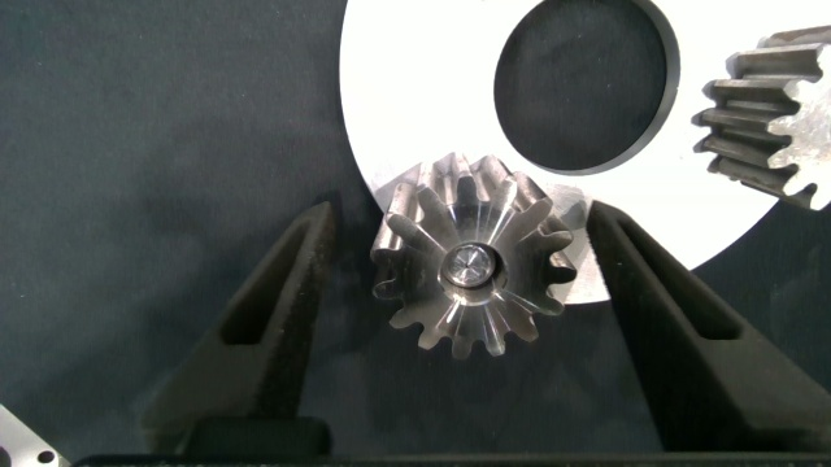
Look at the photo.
Question: Would swinging the camera left bring the smaller gear at (769, 118) closer to the middle of the image?
Answer: no

Question: Passing an item from the spot of the smaller gear at (769, 118) to the spot of the larger gear at (471, 240), which image direction does it move: left or right?
Answer: left

Question: In pixel coordinates where y counts downward from the top row, which of the smaller gear at (769, 118) or the larger gear at (471, 240) has the larger y value?
Answer: the larger gear

Question: Which of the smaller gear at (769, 118) or the larger gear at (471, 240) has the larger y coordinate if y increases upward in the image?
Answer: the smaller gear

